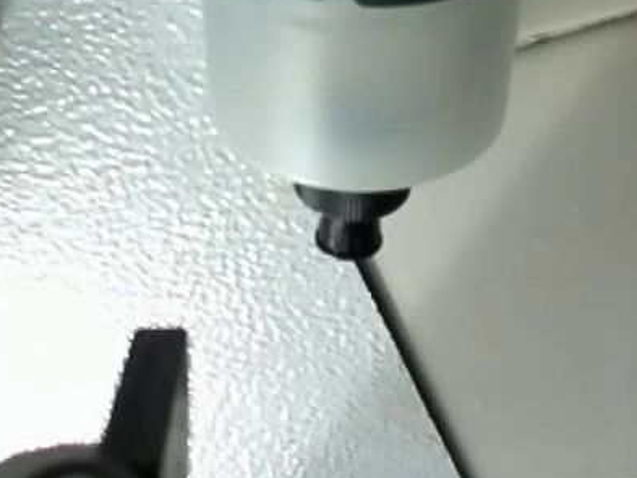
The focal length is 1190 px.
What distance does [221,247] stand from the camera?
31.9 cm

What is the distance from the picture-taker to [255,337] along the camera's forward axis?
13.38 inches

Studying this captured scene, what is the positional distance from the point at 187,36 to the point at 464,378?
128mm

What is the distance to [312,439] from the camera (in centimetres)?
36.3

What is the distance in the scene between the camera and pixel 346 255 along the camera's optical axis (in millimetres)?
265

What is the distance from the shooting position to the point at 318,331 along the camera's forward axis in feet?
1.094

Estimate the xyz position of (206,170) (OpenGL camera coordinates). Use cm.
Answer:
(-2.9, 1.7, -30.4)

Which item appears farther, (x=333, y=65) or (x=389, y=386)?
(x=389, y=386)

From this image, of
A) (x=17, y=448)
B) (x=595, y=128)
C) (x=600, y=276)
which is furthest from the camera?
(x=17, y=448)

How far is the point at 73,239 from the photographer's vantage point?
32.7cm

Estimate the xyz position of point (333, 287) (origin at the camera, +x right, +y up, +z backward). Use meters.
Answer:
(0.004, -0.013, -0.322)

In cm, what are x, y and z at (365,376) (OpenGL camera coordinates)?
(1.3, -4.0, -34.1)

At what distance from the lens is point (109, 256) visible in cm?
32.9

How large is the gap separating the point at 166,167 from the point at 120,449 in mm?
185

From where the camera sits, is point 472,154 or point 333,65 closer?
point 333,65

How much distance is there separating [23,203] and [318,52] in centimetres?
14.1

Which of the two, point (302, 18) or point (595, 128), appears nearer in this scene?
point (302, 18)

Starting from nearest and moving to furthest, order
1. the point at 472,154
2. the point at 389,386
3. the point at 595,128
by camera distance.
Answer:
the point at 472,154, the point at 595,128, the point at 389,386

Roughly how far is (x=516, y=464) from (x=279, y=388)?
0.075 meters

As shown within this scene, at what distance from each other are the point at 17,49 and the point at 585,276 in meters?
0.154

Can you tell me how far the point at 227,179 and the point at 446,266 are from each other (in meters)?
0.062

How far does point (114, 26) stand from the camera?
0.921 feet

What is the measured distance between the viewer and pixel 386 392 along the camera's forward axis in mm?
343
